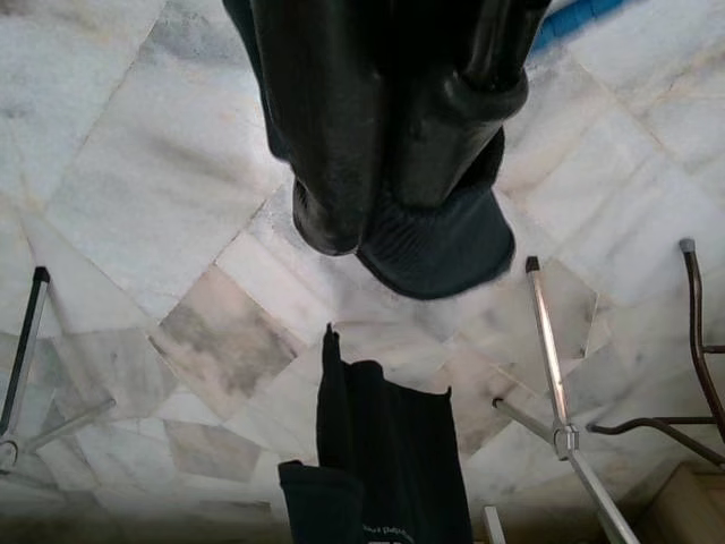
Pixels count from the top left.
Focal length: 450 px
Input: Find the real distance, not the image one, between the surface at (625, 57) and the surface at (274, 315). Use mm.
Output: 832 mm
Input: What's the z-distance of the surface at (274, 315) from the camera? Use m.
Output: 1.028 m
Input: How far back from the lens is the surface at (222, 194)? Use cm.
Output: 87.9 cm
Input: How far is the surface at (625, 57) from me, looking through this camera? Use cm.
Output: 77.8 cm
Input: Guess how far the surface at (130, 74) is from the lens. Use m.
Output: 0.765 m
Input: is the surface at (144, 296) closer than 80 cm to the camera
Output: Nope
